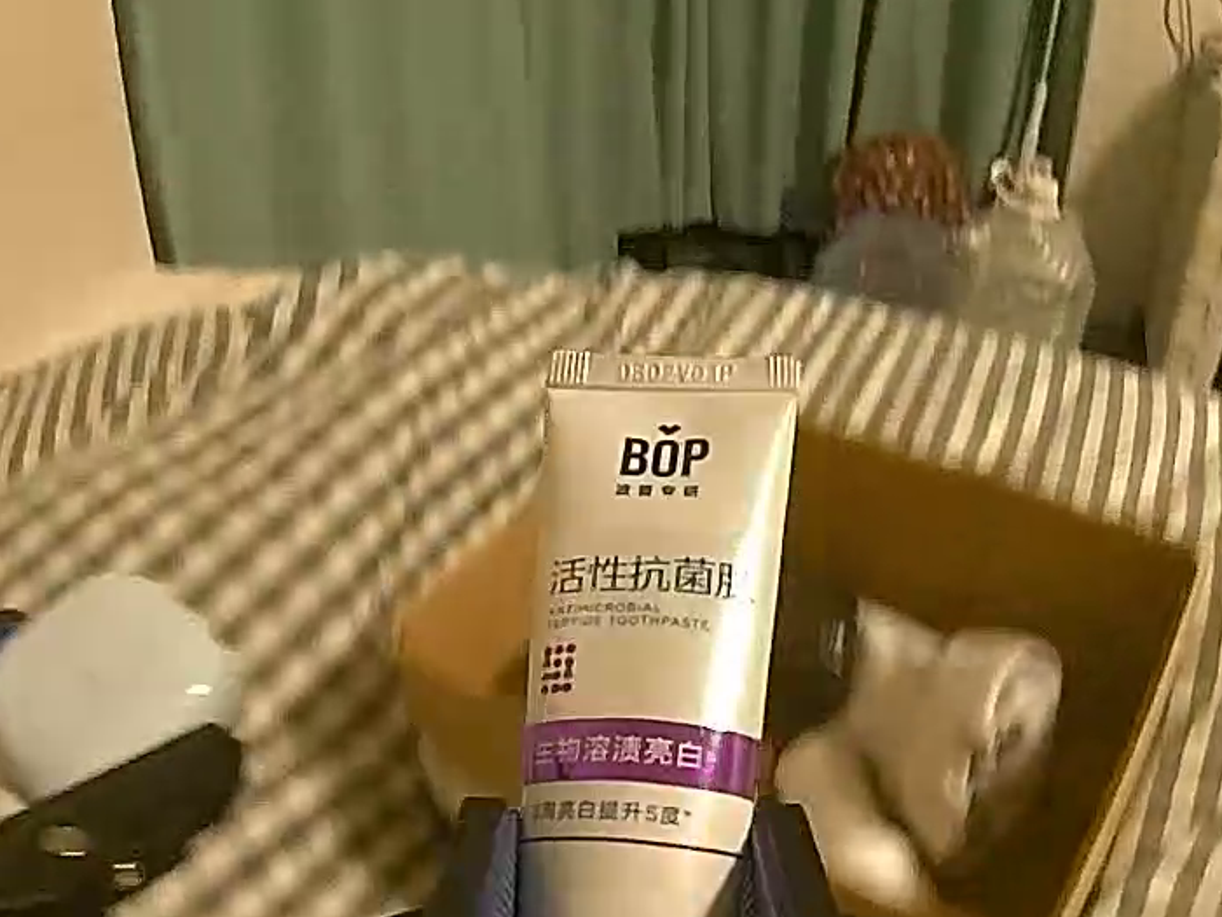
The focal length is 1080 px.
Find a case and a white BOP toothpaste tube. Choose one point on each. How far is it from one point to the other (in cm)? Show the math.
Case: pixel (102, 685), depth ≈ 17.3 cm
White BOP toothpaste tube: pixel (660, 708), depth ≈ 11.7 cm
Difference across the image ≈ 9.6 cm
Depth difference = 17.3 − 11.7 = 5.6 cm
Distance = √(difference across the image² + depth difference²) = √(9.6² + 5.6²) = 11.1 cm
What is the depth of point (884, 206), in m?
2.143
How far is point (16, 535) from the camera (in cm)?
36.7
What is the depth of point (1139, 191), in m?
2.018
